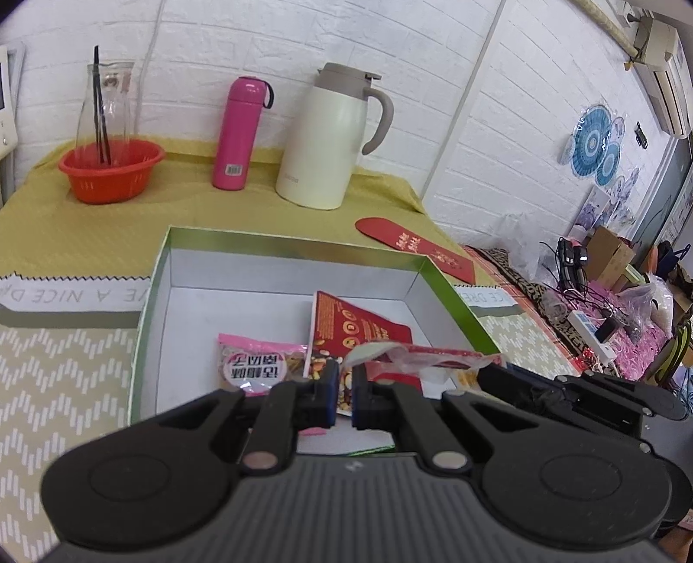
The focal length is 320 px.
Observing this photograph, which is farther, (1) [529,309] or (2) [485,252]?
(2) [485,252]

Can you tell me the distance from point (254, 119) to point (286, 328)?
375 millimetres

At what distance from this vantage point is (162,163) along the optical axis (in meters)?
0.49

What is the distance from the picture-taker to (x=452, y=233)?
92.4 centimetres

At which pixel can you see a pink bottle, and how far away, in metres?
(241, 132), 0.466 metres

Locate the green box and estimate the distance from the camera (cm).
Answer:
(449, 294), 33.3 cm

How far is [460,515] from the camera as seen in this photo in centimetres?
4.4

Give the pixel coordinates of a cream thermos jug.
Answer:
(325, 139)

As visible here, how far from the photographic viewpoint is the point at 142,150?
1.400ft

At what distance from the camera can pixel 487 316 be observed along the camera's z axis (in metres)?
0.45

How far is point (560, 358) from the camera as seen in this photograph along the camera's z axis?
0.43 meters

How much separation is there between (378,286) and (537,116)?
2.645 ft

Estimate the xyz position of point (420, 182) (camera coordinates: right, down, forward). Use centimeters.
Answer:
(15.8, -26.5, 76.6)

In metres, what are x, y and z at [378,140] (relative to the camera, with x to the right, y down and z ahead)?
(0.035, -0.244, 0.496)

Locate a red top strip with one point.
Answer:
(427, 353)

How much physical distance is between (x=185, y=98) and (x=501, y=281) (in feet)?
2.70

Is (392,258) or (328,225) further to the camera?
(328,225)

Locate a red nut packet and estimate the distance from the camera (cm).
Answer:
(355,325), 29.4 cm

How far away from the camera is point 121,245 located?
30.4cm

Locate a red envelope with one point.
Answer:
(416, 247)

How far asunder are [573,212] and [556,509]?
143.9 centimetres

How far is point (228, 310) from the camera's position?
29.1 cm

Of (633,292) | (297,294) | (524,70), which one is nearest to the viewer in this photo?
(297,294)
